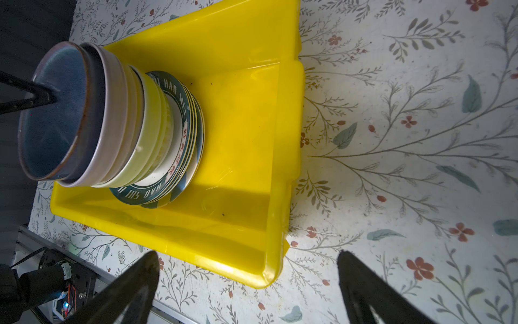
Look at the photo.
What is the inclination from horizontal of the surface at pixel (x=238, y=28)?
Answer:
89°.
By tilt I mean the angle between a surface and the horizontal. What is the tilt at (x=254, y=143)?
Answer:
1°.
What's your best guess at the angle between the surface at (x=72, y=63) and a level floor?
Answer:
37°.
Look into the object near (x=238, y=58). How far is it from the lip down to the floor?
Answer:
93mm.
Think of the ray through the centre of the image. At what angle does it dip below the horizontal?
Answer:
67°.
